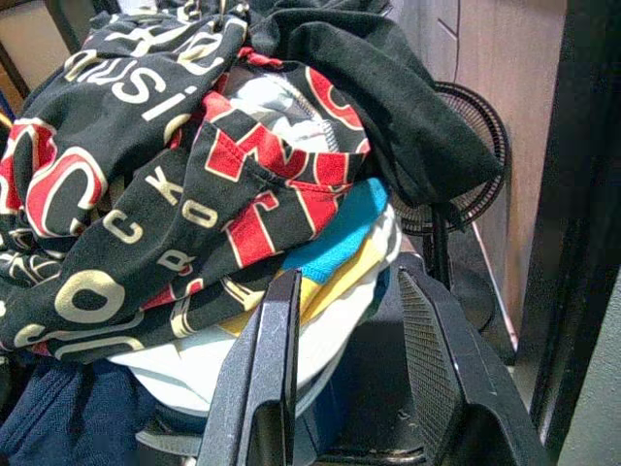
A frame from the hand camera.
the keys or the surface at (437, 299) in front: no keys in view
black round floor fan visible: 1
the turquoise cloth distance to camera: 258 mm
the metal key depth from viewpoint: no metal key in view
